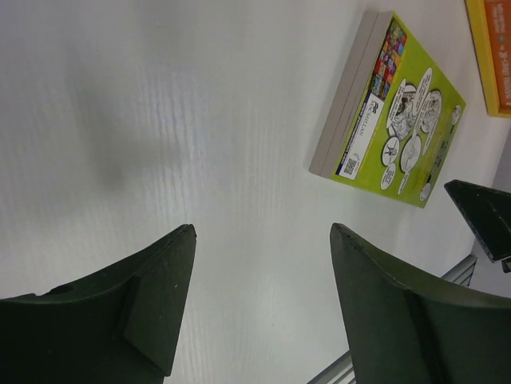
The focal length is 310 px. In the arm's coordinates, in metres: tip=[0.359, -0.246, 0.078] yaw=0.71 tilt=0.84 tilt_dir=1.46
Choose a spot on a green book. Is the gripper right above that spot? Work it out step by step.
Green book: at (396, 111)
Going straight down, the gripper lands at: (196, 196)
Offset right in the picture ≈ 0.178 m
Offset up in the picture ≈ 0.044 m
Picture right, in the arm's axes = (cos(yaw), sin(yaw)) = (cos(0.71), sin(0.71)) = (0.758, 0.652)
Picture up, in the arm's axes = (-sin(yaw), cos(yaw)) = (-0.652, 0.758)
Move = offset right · picture right + offset up · picture up = 0.178 · (0.758, 0.652) + 0.044 · (-0.652, 0.758) = (0.106, 0.149) m
Goal = tip + move = (0.359, -0.246) + (0.106, 0.149) = (0.465, -0.097) m
Distance to move = √(0.106² + 0.149²) = 0.183 m
Lined up (within 0.02 m)? 0.183 ≥ 0.02, so no
